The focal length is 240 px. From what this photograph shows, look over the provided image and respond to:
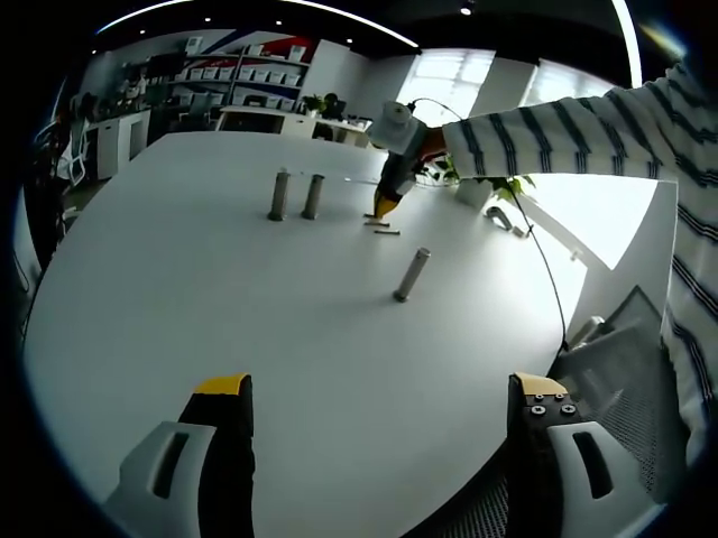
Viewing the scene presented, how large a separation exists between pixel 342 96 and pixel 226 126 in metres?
2.638

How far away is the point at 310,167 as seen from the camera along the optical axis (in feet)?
1.823

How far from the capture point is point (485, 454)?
141 millimetres

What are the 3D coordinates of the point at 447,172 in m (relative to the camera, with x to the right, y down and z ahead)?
(0.264, -0.372, 0.785)

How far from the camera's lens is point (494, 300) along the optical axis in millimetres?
340

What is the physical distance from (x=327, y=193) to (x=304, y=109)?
3.213 m

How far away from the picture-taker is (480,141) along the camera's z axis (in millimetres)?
275

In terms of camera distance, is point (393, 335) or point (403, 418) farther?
point (393, 335)

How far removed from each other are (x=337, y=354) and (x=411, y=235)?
0.928 ft

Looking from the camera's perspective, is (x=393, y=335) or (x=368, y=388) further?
(x=393, y=335)

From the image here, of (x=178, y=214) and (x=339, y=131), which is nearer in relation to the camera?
(x=178, y=214)

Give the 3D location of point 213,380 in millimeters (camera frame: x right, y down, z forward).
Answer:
(-74, 49, 81)

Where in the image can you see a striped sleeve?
[539, 107]

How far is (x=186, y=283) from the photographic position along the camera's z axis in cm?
17.3

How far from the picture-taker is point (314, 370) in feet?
0.542

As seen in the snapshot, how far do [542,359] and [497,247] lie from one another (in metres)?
0.373

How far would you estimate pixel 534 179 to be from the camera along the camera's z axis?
1937mm

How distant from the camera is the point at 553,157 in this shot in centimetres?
23.1
